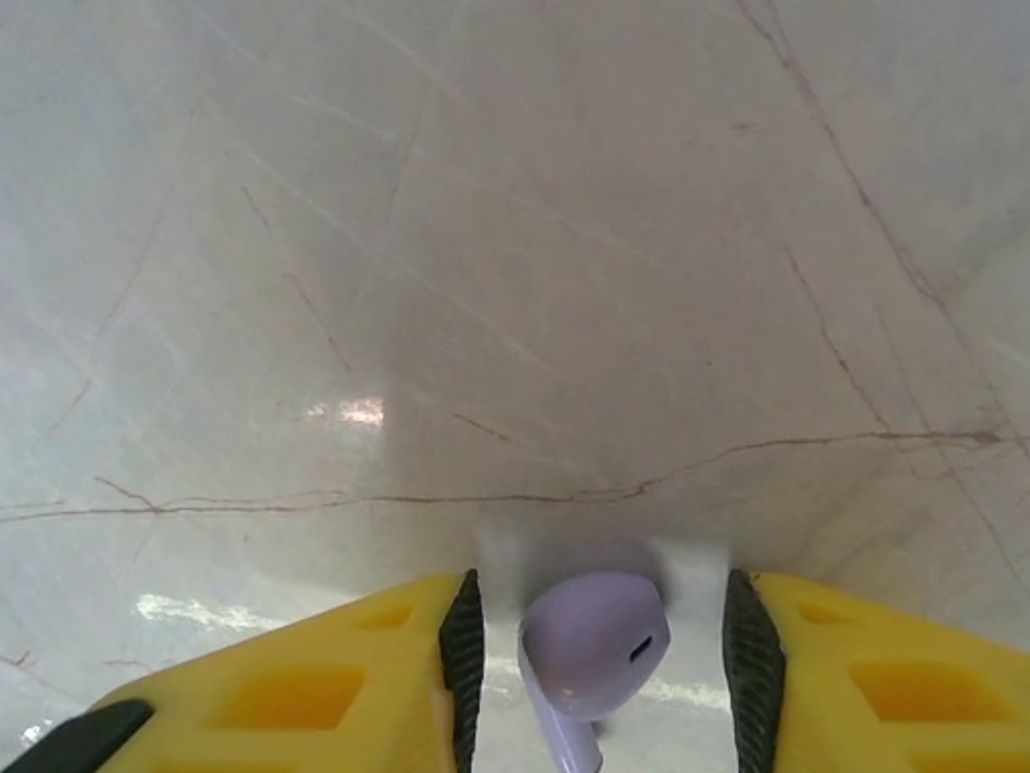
Give me the depth of the earbud. (in centimetres) Roughly is fine.

9 cm.

Wider than 3 cm? I mean the earbud.

Nope.

